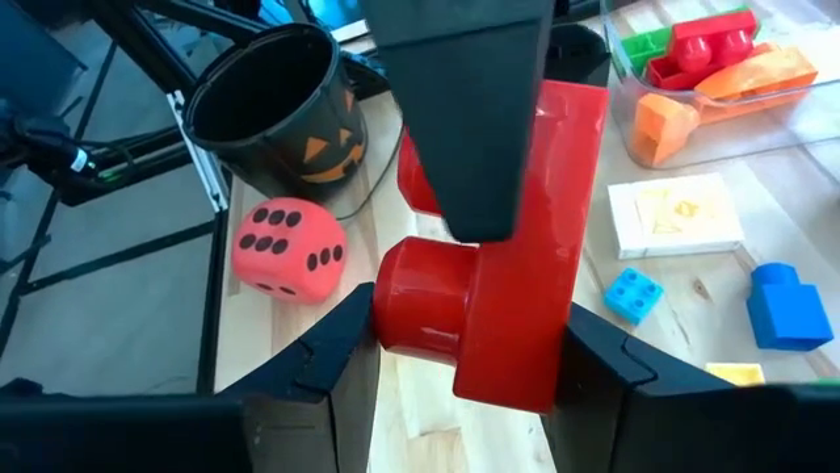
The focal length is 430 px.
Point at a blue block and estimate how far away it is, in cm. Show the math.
Location: (634, 293)
Edge pixels: (619, 315), (645, 277)
Span in pixels = √((645 - 619)² + (315 - 277)²) = 46 px
Real span ≈ 3.7 cm
Distance = focal length · real span / span in pixels = 430 · 3.7 / 46 = 34.6 cm
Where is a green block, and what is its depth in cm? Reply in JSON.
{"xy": [646, 46], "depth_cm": 43.7}
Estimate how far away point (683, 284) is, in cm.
34.6
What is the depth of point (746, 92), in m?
0.38
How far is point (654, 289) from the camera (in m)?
0.33
